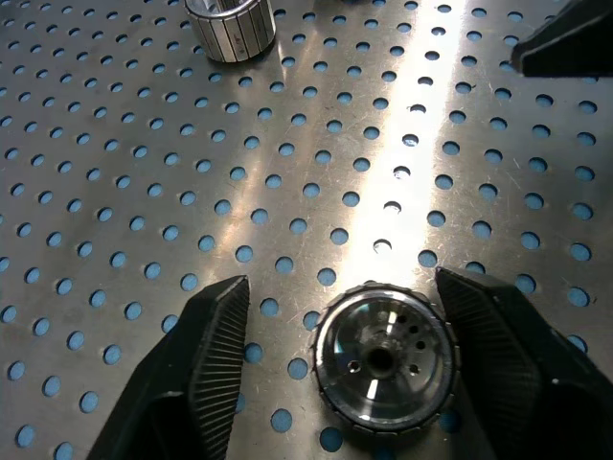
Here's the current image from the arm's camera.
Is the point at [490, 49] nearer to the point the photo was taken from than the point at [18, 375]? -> no
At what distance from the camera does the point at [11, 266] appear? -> approx. 14.6 cm
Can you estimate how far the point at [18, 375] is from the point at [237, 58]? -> approx. 15.1 cm
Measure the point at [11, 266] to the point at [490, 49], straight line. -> approx. 21.1 cm
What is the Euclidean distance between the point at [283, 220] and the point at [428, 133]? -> approx. 6.4 cm
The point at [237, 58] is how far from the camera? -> approx. 17.2 cm
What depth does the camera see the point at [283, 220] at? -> approx. 13.5 cm
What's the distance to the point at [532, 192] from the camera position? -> approx. 12.8 cm
